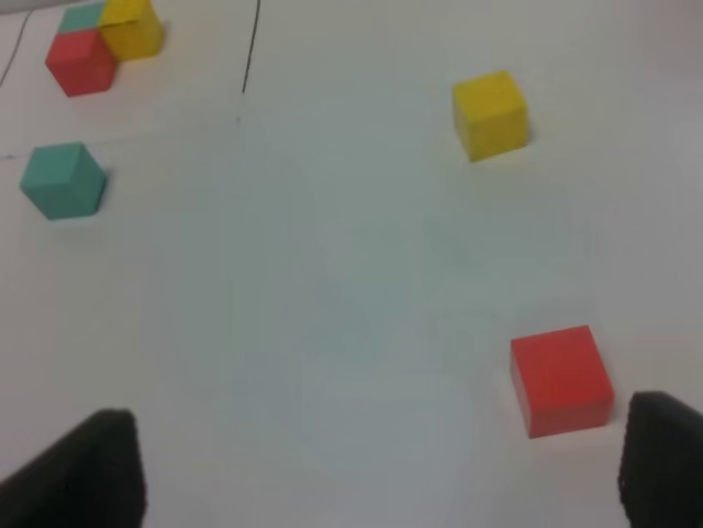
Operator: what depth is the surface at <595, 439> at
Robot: 12.7 inches
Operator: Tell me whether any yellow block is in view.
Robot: Yes, there is.
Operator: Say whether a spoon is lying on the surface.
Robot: No, there is no spoon on the surface.
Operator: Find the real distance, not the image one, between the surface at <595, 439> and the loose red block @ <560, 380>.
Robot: 1.6 inches
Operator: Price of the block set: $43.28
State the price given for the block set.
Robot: $43.28
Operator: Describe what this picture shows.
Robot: Several red, yellow and teal cubes are scattered on a pale surface, with two dark gripper fingers at the bottom corners.
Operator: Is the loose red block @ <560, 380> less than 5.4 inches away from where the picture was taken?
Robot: Nope
